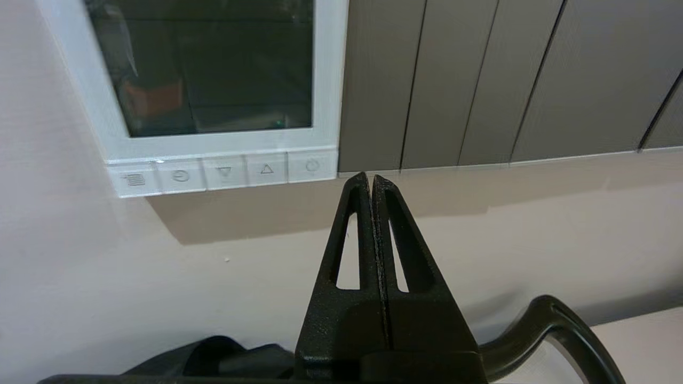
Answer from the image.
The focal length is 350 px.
Measured from the camera, the white-framed wall control panel at 213,70 is 11.4 centimetres away.
The camera is separated from the round-symbol button at 312,166 by 14.4 centimetres.
Of the point at 402,19 and the point at 125,252, the more distant from the viewpoint is the point at 125,252.
Straight-line distance, the white-framed wall control panel at 213,70 to the point at 402,19: 6.7 centimetres.
The point at 535,172 is at a depth of 20.5 centimetres.
The distance from the point at 448,91 to the round-symbol button at 312,166 is 6.3 centimetres.
The point at 35,226 lies at roughly 14.7 centimetres from the camera.
